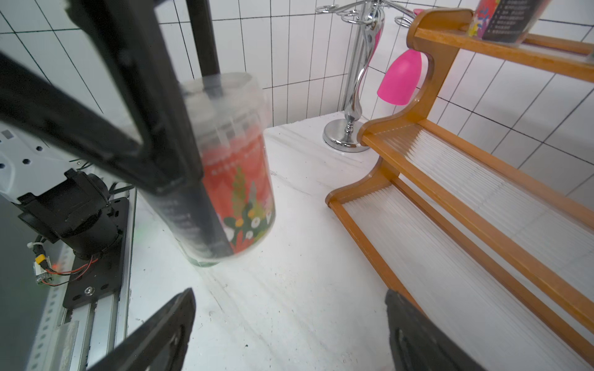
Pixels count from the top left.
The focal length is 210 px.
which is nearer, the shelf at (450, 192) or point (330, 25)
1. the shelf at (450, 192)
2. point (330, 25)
1.
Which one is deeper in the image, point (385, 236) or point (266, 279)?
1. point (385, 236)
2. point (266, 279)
1.
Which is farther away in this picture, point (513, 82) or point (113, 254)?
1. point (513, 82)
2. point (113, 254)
1.
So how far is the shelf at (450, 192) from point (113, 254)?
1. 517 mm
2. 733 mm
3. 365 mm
1.
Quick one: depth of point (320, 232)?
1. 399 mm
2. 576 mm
1.
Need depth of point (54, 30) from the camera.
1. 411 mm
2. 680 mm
1.
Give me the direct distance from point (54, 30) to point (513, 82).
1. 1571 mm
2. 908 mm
2.
